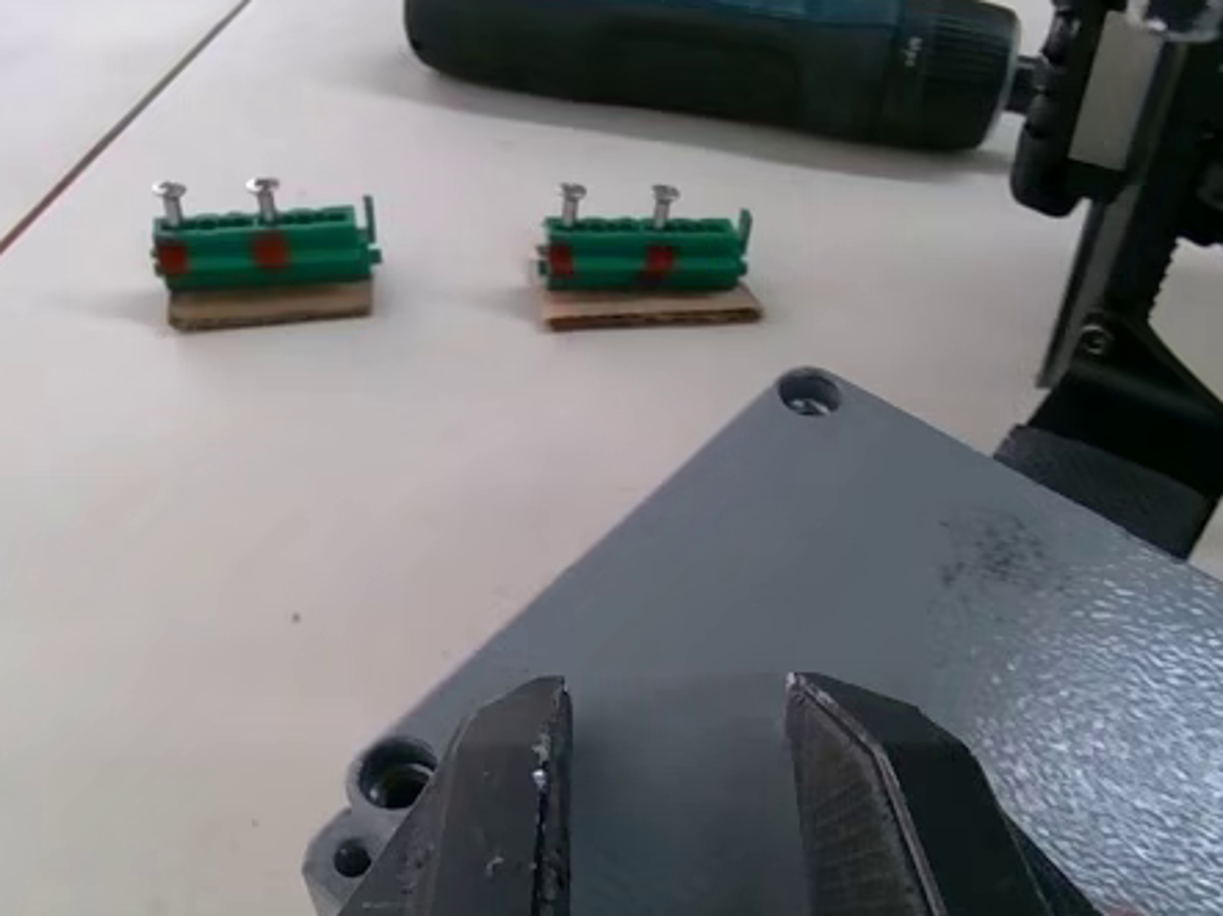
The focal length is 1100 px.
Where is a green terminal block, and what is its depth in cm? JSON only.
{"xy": [662, 253], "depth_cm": 24.5}
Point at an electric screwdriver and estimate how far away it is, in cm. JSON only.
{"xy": [828, 59], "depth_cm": 29.3}
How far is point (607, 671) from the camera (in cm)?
11.2
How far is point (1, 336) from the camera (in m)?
0.235
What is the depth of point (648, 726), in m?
0.108
